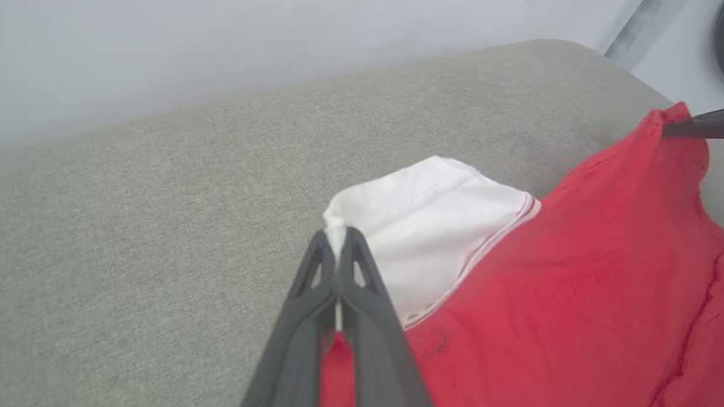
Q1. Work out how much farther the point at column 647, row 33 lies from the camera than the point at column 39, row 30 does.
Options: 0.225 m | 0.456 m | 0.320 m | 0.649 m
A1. 0.649 m

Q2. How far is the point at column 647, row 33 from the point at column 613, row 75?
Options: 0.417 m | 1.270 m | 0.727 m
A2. 0.727 m

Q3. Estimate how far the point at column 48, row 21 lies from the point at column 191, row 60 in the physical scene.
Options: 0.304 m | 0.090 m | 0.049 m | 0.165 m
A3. 0.165 m

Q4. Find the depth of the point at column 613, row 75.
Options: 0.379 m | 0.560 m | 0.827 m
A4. 0.560 m

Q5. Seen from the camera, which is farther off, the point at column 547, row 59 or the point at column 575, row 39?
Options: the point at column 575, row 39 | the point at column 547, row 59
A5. the point at column 575, row 39

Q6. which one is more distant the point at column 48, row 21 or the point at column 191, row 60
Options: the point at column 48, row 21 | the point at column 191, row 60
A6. the point at column 191, row 60

